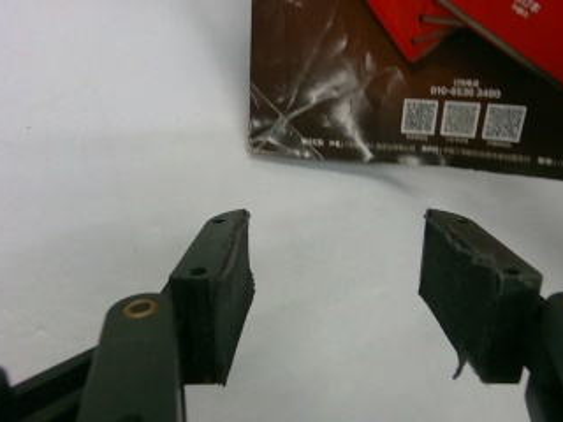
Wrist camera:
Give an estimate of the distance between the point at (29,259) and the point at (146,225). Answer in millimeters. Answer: About 39mm.
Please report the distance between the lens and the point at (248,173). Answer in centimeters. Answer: It's 17.9cm away.
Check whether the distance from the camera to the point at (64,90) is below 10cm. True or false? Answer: false
